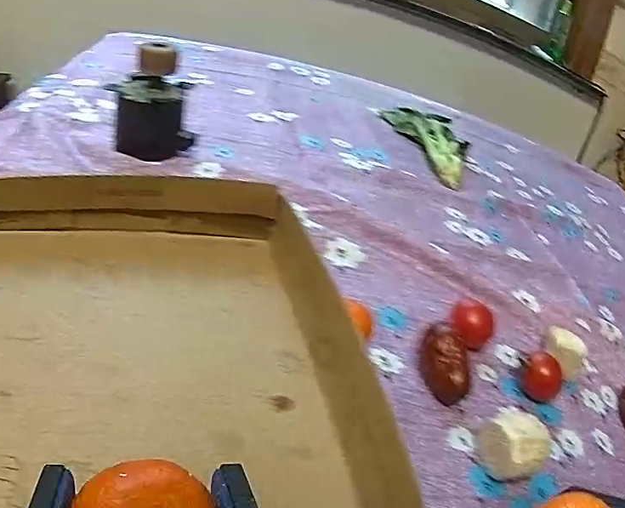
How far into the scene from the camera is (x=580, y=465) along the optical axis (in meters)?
0.282

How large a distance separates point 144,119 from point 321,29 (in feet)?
3.560

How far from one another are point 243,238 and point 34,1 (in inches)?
51.02

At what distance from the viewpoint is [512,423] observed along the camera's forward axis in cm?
25.0

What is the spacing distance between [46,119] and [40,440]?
0.321 metres

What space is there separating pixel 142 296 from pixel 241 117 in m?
0.308

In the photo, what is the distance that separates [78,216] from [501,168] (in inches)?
21.51

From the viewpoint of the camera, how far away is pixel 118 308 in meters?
0.261

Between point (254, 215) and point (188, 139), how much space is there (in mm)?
121

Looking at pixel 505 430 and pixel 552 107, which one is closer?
pixel 505 430

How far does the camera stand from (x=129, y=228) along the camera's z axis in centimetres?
31.6

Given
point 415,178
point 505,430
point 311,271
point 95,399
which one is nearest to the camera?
point 95,399

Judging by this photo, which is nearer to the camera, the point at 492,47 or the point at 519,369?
the point at 519,369

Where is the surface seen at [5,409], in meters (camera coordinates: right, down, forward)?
(-0.130, 0.066, 0.189)

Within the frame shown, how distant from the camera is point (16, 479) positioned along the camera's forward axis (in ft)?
0.545

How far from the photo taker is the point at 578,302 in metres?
0.426

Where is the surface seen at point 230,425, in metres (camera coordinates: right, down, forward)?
(-0.035, 0.076, 0.224)

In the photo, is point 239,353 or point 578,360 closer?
point 239,353

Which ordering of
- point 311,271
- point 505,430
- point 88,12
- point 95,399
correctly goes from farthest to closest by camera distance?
1. point 88,12
2. point 311,271
3. point 505,430
4. point 95,399

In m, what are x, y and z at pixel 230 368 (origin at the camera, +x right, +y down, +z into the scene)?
(-0.040, 0.056, 0.252)

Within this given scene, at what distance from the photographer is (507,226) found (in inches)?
20.03

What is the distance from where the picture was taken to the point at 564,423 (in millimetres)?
307

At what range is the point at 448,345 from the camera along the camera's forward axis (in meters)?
0.288
